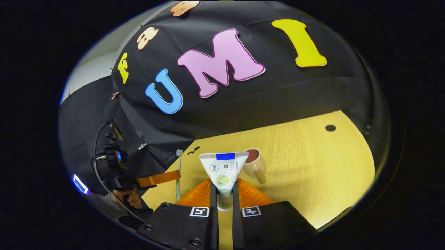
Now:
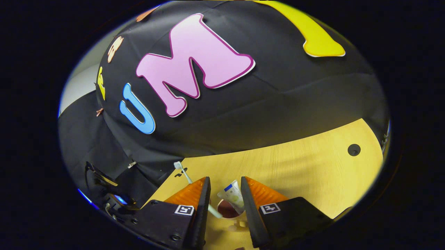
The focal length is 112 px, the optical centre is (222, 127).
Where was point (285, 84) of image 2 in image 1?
[281, 82]
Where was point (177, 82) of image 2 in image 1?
[214, 73]
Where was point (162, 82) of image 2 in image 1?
[202, 72]
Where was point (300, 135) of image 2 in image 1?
[291, 118]
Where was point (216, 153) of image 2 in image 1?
[227, 132]
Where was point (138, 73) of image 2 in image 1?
[179, 63]
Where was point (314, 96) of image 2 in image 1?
[299, 90]
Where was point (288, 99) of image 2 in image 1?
[282, 91]
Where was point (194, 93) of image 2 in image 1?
[225, 82]
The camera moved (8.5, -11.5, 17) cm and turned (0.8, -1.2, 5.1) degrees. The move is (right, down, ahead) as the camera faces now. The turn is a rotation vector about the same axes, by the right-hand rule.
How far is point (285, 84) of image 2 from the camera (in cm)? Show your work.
Match in image 1: (281, 82)
Lens distortion: too large to triangulate
Estimated depth: about 22.7 cm
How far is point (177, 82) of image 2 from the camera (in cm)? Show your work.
Match in image 1: (214, 73)
Lens distortion: too large to triangulate
Estimated depth: about 30.5 cm
